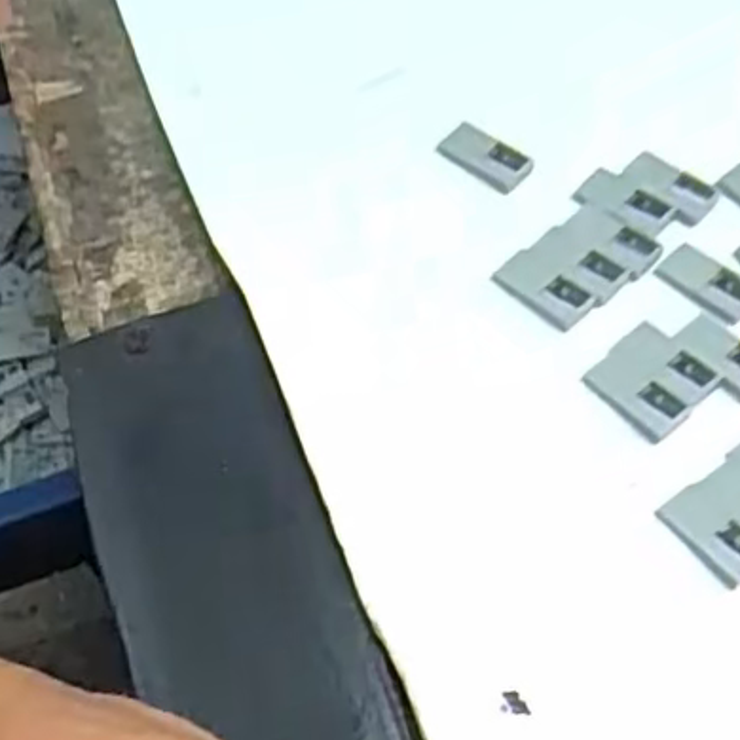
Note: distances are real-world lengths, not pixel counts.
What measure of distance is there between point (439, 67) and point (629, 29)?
0.086m

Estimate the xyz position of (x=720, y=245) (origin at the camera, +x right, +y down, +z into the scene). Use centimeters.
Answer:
(10.1, -3.5, 32.5)

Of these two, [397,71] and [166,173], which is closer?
[166,173]

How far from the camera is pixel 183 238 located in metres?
0.339

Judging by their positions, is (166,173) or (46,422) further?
(46,422)

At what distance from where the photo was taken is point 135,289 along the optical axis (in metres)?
0.331

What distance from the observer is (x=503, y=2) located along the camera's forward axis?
473mm

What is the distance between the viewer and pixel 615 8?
0.491 meters

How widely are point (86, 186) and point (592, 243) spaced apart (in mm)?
157

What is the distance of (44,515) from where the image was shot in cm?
40.7

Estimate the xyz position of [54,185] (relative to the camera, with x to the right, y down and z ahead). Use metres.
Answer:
(-0.099, -0.057, 0.357)

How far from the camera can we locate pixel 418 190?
54.0cm

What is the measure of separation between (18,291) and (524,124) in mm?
247

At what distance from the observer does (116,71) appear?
1.272ft

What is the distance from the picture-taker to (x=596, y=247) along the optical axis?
32.1 centimetres

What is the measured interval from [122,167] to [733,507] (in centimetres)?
21.3

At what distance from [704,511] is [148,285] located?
16.9 cm

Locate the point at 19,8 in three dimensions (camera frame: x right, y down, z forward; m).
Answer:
(-0.123, -0.125, 0.405)

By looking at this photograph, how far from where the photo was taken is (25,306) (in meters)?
0.518

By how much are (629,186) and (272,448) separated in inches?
5.30
